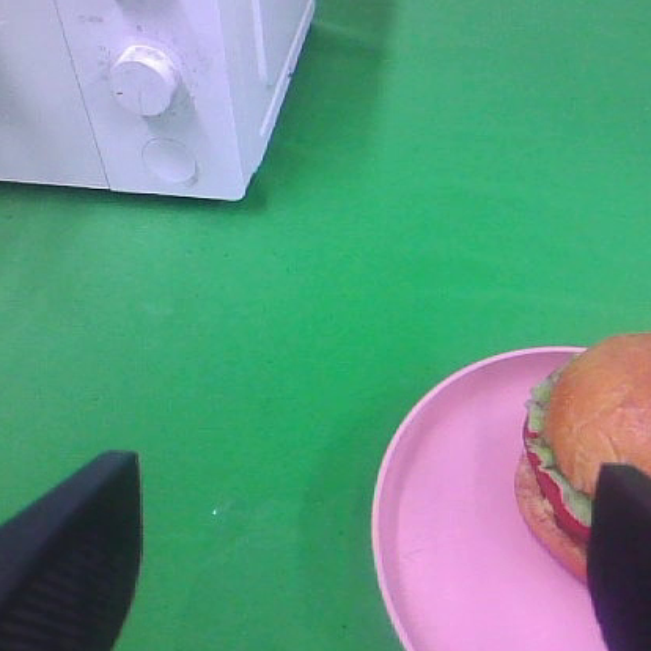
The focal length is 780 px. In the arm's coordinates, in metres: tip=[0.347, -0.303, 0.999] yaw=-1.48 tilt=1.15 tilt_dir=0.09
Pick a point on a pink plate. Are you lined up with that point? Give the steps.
Pink plate: at (452, 573)
Going straight down, the gripper lands: below the image
Offset right in the image ≈ 0.044 m
Offset up in the image ≈ 0.115 m
Image right, in the arm's axes = (cos(yaw), sin(yaw)) = (cos(-1.48), sin(-1.48)) = (0.091, -0.996)
Image up, in the arm's axes = (-sin(yaw), cos(yaw)) = (0.996, 0.091)
Move = offset right × image right + offset up × image up = 0.044 × (0.091, -0.996) + 0.115 × (0.996, 0.091) = (0.119, -0.033) m
New position = tip + move = (0.347, -0.303) + (0.119, -0.033) = (0.466, -0.336) m
Distance to move = √(0.119² + (-0.033)²) = 0.123 m
Lined up (within 0.02 m)? 0.123 ≥ 0.02, so no
